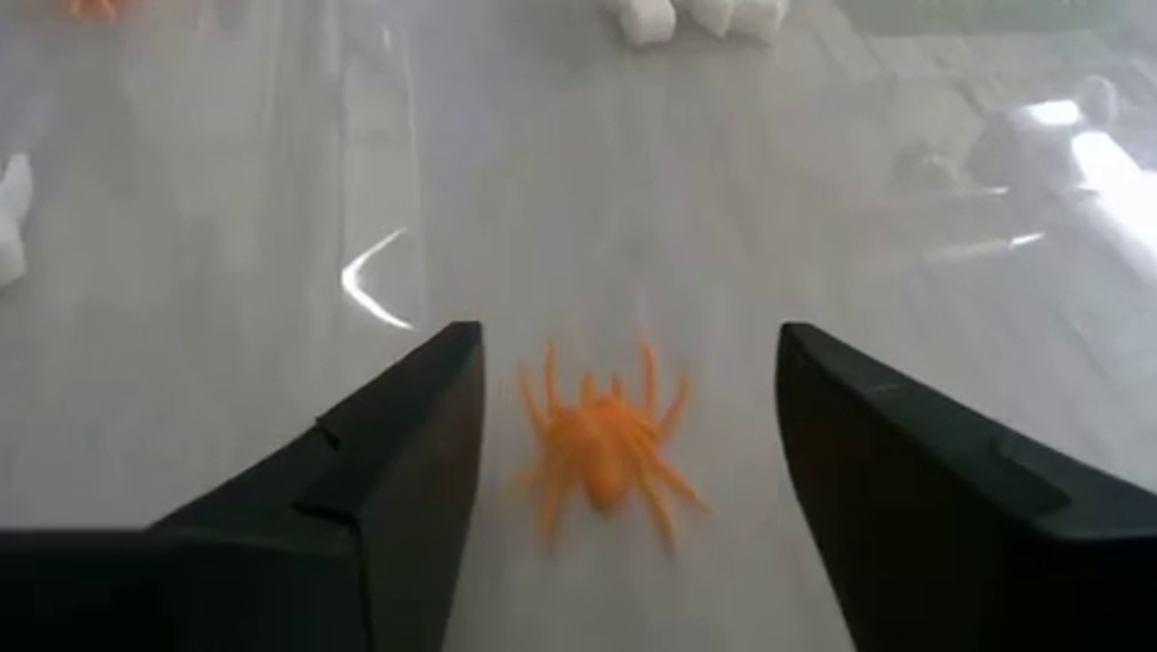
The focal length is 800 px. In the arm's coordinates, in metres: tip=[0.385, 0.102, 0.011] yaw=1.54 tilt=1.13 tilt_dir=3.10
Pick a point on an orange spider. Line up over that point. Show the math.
Orange spider: pixel (608, 443)
Going straight down, the gripper lands at: (642, 427)
Offset right in the image ≈ -0.005 m
Offset up in the image ≈ -0.003 m
Image right, in the arm's axes = (cos(yaw), sin(yaw)) = (cos(1.54), sin(1.54)) = (0.031, 1.000)
Image up, in the arm's axes = (-sin(yaw), cos(yaw)) = (-1.000, 0.031)
Move = offset right * image right + offset up * image up = -0.005 * (0.031, 1.000) + (-0.003) * (-1.000, 0.031) = (0.003, -0.005) m
Goal = tip + move = (0.385, 0.102) + (0.003, -0.005) = (0.388, 0.097) m
Length of the move = sqrt(0.003^2 + (-0.005)^2) = 0.006 m
Already lined up (within 0.02 m)? 0.006 < 0.02, so yes
